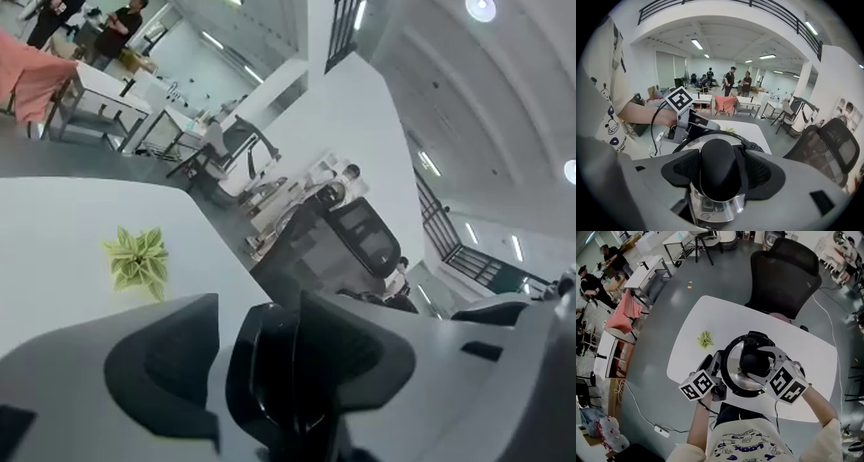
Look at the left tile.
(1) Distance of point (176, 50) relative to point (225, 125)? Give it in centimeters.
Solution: 564.1
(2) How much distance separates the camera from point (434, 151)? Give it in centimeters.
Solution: 618.3
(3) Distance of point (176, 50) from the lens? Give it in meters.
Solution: 4.049
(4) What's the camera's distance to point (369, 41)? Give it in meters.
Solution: 3.649
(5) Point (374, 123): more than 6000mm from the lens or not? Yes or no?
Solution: No
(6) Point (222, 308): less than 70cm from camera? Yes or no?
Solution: Yes
